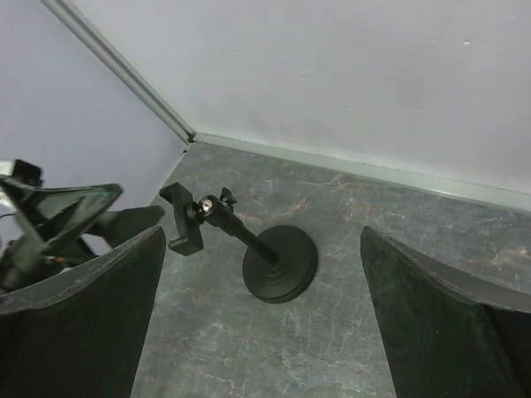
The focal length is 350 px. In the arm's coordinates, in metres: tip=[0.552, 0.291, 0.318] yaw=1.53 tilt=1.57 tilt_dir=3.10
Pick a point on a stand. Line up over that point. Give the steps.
Stand: pixel (281, 256)
Going straight down, the gripper lands at: (393, 372)
Gap right in the picture ≈ -0.112 m
Gap up in the picture ≈ 0.154 m
Picture right, in the arm's axes = (cos(yaw), sin(yaw)) = (cos(1.53), sin(1.53)) = (0.041, 0.999)
Picture up, in the arm's axes = (-sin(yaw), cos(yaw)) = (-0.999, 0.041)
Move = gap right * picture right + gap up * picture up = -0.112 * (0.041, 0.999) + 0.154 * (-0.999, 0.041) = (-0.158, -0.106) m
Goal = tip + move = (0.552, 0.291) + (-0.158, -0.106) = (0.394, 0.185) m
Length of the move = sqrt((-0.158)^2 + (-0.106)^2) = 0.190 m
Lined up before moving (within 0.02 m)? 0.190 >= 0.02, so no
